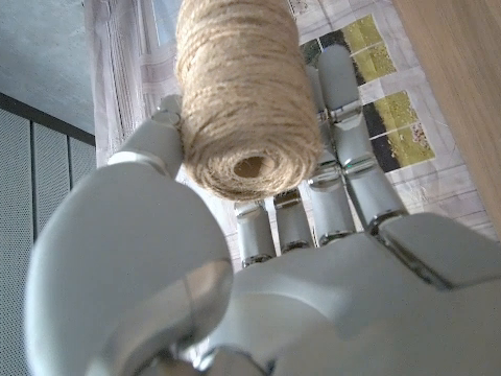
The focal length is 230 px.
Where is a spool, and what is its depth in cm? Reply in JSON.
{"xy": [247, 124], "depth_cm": 8.1}
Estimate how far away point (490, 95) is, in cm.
36.0
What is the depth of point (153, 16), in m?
0.721
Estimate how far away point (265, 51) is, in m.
0.088
